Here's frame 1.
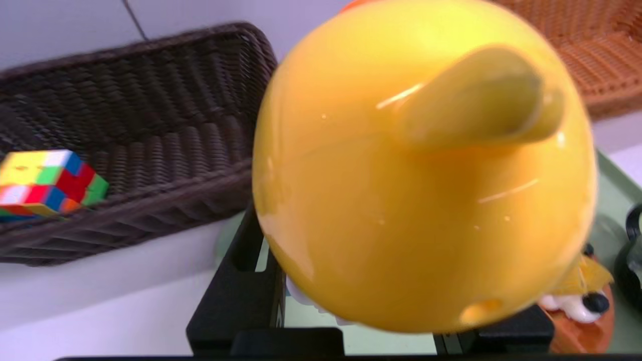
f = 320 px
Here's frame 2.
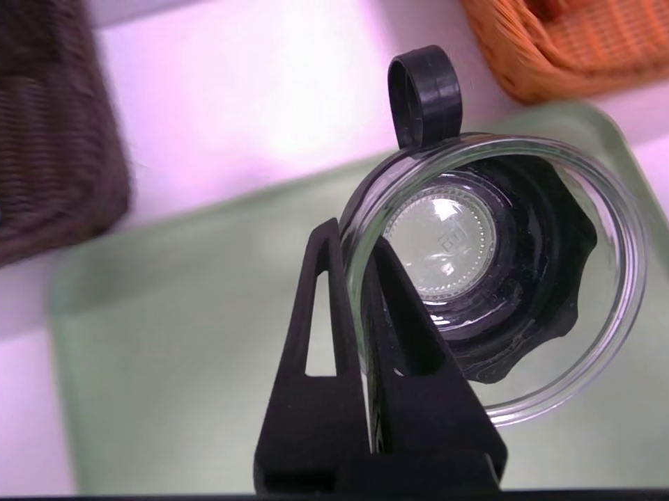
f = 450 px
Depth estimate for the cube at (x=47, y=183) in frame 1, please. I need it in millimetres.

Roughly 262 millimeters.

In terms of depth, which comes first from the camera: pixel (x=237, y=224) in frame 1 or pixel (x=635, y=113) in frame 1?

Pixel (x=237, y=224) in frame 1, I think.

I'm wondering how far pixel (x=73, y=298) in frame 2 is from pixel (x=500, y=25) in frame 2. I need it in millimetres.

Around 301 millimeters, point to point.

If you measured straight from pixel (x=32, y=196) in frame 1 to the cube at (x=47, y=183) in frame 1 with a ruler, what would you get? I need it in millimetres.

I get 14 millimeters.

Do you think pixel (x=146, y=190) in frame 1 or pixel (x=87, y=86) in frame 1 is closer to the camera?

Pixel (x=146, y=190) in frame 1 is nearer.

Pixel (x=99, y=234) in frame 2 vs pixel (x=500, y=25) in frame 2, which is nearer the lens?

Pixel (x=500, y=25) in frame 2, I think.

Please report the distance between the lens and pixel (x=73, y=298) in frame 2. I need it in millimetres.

Close to 284 millimeters.

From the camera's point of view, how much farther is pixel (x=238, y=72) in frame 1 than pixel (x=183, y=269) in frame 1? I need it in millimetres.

Around 57 millimeters, I think.

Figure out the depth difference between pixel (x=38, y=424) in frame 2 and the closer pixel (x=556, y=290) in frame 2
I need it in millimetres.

Around 143 millimeters, I think.

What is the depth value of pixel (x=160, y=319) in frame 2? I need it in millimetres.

About 281 millimeters.

